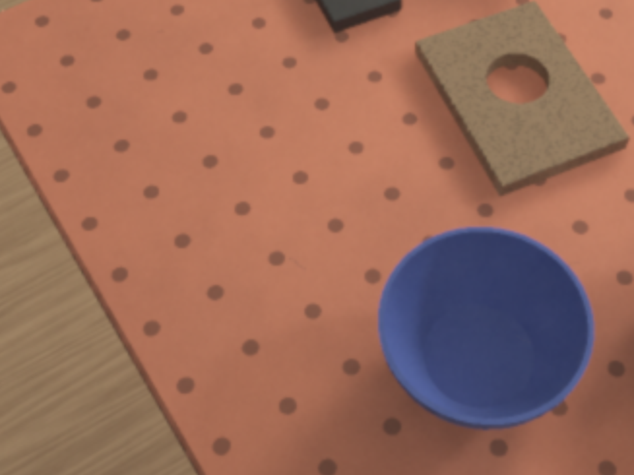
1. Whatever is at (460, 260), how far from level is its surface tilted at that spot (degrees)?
64°
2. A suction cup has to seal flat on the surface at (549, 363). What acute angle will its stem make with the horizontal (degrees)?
38°
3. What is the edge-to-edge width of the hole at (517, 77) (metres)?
0.032 m
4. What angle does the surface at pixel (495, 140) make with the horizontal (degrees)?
0°
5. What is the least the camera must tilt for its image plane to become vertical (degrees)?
60°
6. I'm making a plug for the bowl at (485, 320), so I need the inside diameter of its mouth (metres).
0.083 m
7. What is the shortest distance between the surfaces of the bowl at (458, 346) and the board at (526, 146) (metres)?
0.049 m
